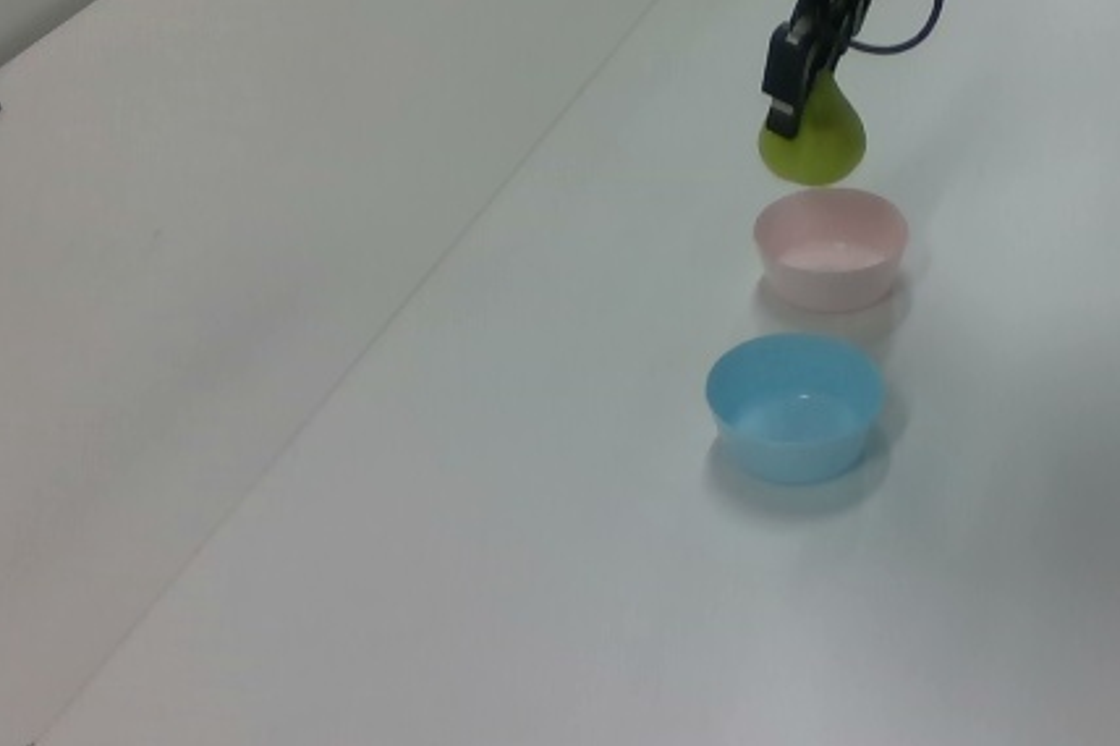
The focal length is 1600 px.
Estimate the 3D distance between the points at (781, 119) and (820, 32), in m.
0.076
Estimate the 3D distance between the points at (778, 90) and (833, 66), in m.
0.087
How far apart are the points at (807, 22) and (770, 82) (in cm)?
5.1
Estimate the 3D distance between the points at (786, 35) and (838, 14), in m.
0.049
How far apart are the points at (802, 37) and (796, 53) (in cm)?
1.0
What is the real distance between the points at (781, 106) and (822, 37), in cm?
6.1
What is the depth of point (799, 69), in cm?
103.3
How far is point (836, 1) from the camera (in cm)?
103.5
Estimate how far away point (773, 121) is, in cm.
110.1
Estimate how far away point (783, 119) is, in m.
1.095
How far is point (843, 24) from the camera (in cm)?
105.1
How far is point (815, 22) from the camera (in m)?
1.039
